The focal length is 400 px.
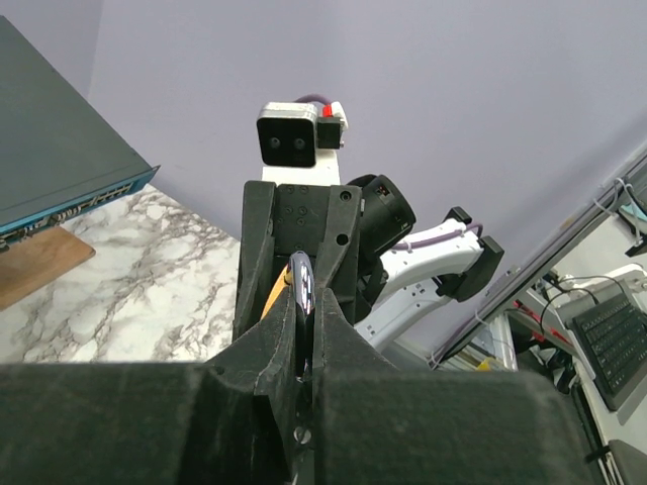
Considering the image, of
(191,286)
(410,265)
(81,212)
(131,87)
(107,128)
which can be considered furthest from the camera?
(131,87)

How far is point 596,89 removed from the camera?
0.649m

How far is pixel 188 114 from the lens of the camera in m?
0.887

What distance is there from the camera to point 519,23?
0.639 meters

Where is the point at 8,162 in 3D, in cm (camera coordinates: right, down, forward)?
(-35.3, -9.5, 43.5)

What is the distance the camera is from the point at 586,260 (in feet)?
10.930

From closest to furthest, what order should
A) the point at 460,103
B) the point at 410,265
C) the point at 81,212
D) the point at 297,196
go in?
the point at 297,196
the point at 410,265
the point at 81,212
the point at 460,103

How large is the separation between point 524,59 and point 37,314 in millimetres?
896

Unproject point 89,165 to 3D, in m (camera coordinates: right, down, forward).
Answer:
(-0.303, -0.105, 0.503)

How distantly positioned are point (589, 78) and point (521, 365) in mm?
2537

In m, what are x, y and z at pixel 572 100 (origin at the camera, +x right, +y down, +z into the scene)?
(0.419, -0.250, 0.666)

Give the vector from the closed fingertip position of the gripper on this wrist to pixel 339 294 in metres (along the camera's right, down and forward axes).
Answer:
(0.015, 0.013, 0.116)

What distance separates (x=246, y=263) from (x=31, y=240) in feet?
2.169

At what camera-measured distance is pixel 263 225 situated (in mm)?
257

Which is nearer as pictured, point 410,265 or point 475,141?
point 410,265

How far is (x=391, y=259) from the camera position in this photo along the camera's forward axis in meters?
0.457

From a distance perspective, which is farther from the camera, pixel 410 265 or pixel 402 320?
pixel 402 320

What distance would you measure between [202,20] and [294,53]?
0.201 m

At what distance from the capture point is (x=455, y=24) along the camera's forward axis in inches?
26.14

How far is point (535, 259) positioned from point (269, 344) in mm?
828

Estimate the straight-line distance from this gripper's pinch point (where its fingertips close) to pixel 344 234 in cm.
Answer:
10.9

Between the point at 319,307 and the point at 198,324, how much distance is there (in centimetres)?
68.7

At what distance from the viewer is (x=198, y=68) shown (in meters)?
0.829

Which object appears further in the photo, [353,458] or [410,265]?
[410,265]

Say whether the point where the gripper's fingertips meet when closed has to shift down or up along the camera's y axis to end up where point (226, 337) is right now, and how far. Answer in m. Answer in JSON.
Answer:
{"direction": "down", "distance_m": 0.155}

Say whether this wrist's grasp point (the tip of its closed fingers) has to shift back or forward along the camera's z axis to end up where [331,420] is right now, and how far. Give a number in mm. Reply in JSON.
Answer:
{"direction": "back", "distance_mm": 116}

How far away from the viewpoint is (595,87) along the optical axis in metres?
0.648
